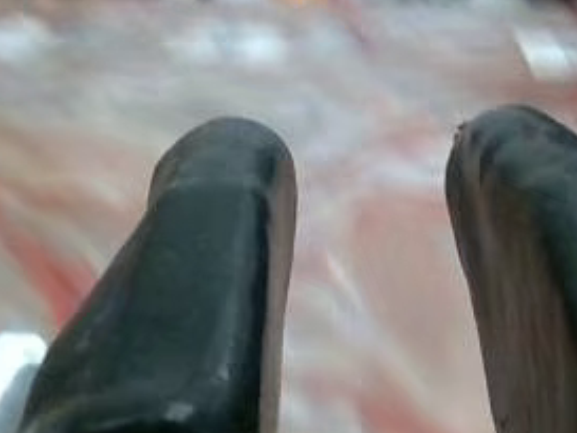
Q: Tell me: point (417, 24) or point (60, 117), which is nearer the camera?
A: Point (60, 117)
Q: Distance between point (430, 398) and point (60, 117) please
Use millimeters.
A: Approx. 369 mm
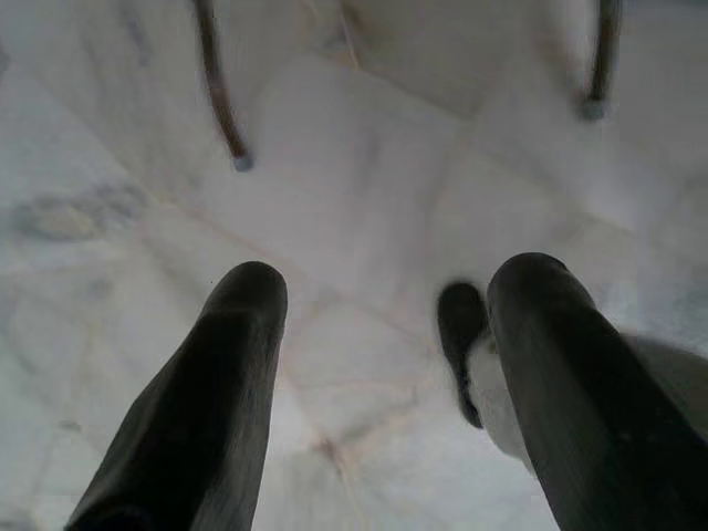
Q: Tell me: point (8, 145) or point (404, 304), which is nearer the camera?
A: Point (404, 304)
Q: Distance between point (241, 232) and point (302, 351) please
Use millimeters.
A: Approx. 188 mm
